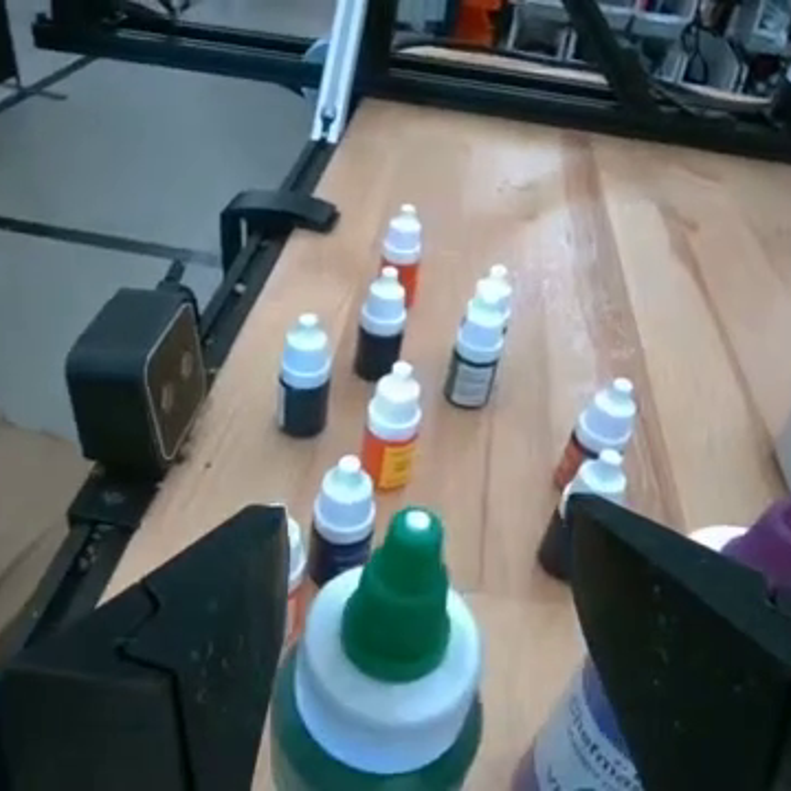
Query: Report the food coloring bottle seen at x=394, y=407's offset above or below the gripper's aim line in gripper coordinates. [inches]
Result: You'd move 1.1 inches down.
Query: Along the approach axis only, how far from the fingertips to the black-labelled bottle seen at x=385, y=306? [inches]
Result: The black-labelled bottle seen at x=385, y=306: 7.0 inches.
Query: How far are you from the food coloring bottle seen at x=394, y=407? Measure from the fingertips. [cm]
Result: Around 12.5 centimetres, I'd say.
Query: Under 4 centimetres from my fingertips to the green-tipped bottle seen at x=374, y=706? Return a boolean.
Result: true
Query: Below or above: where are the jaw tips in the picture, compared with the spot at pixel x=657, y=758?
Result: In the picture, the jaw tips are above the spot at pixel x=657, y=758.
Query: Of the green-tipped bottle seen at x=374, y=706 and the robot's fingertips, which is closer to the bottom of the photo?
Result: The green-tipped bottle seen at x=374, y=706 is closer to the bottom edge than the robot's fingertips.
